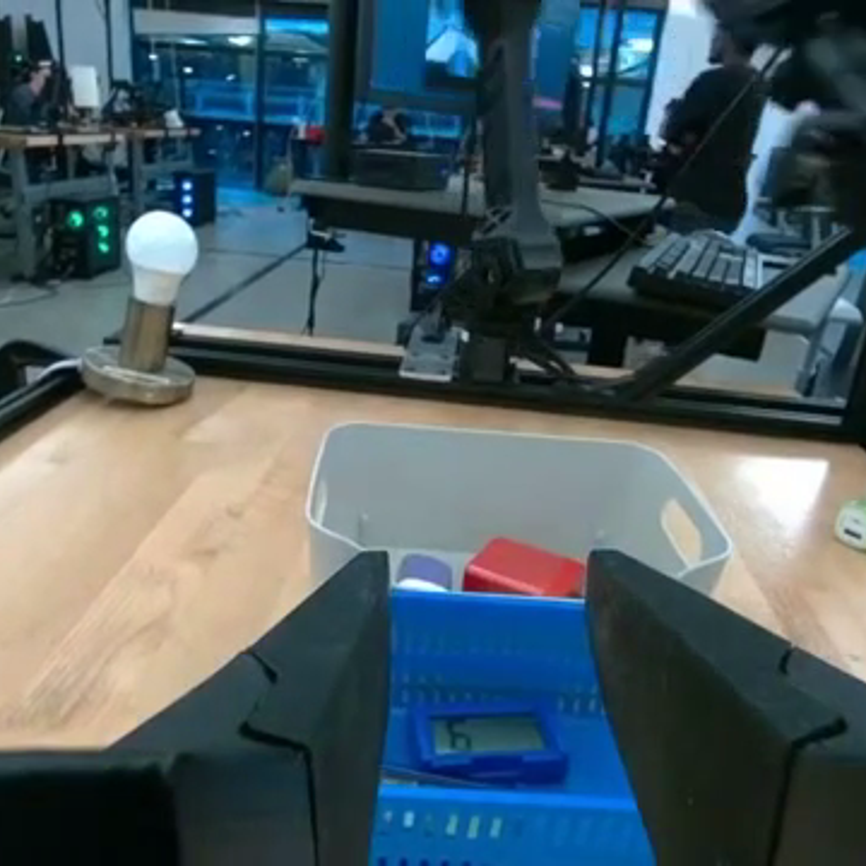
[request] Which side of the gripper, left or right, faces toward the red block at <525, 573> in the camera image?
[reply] Right.
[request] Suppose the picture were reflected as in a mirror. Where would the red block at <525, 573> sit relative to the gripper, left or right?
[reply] Left.
